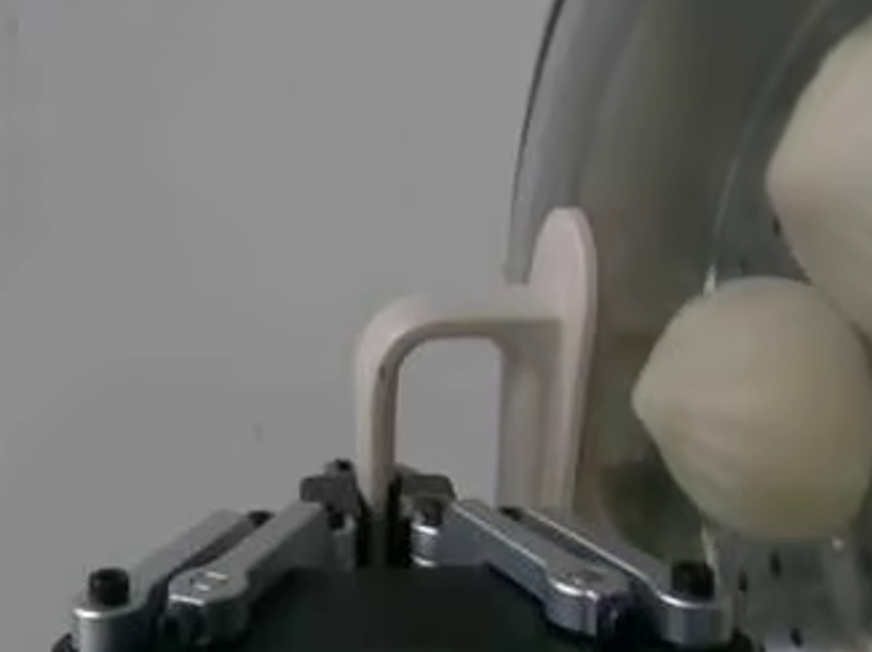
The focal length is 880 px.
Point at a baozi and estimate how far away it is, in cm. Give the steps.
Position in the image: (755, 394)
Opposite edges: (703, 298), (836, 530)
Apparent size = √((836 − 703)² + (530 − 298)²) = 267 px
True size ≈ 7.1 cm
Depth = focal length × true size / apparent size = 880 × 7.1 / 267 = 23.4 cm
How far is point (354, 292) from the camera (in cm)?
50.3
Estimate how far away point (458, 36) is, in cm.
48.4
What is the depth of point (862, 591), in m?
0.241
